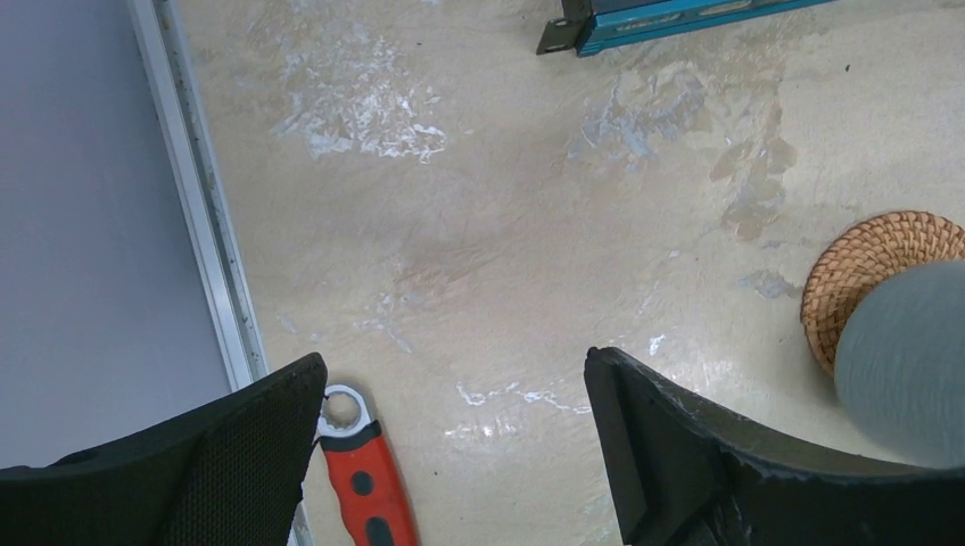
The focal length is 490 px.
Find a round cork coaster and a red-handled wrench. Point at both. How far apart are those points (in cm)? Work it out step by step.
Round cork coaster: at (902, 239), depth ≈ 26.8 cm
Red-handled wrench: at (366, 482), depth ≈ 26.5 cm
Difference in the image plane ≈ 32.4 cm
Depth difference = 26.8 − 26.5 = 0.3 cm
Total distance = √(difference in the image plane² + depth difference²) = √(32.4² + 0.3²) = 32.4 cm
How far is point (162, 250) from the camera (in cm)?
26.0
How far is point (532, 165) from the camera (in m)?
0.26
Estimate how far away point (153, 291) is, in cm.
24.9
